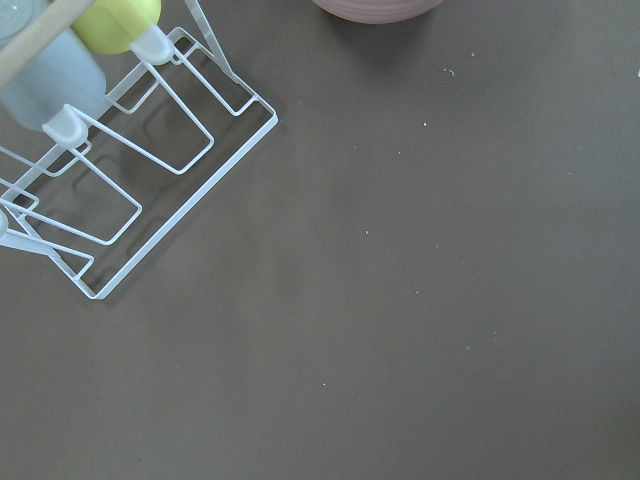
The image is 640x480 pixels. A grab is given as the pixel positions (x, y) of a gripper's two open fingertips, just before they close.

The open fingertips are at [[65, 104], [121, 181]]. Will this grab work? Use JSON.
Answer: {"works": true}

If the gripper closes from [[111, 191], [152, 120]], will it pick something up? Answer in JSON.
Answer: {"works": false, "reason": "slips"}

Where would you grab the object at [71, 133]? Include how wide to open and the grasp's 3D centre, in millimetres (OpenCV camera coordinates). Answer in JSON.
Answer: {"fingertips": [[68, 172], [115, 114]], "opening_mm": 46, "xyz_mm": [-142, -62, 289]}

